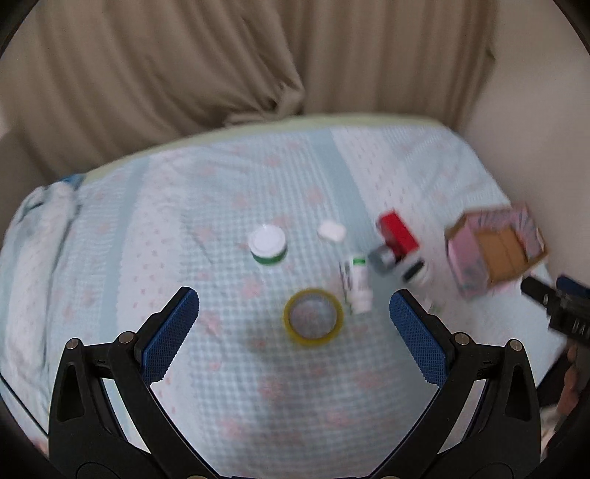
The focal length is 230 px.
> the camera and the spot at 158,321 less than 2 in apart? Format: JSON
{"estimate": false}
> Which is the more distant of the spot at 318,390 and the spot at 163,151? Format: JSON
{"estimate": "spot at 163,151"}
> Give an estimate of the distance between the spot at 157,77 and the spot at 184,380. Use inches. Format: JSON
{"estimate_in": 34.2}
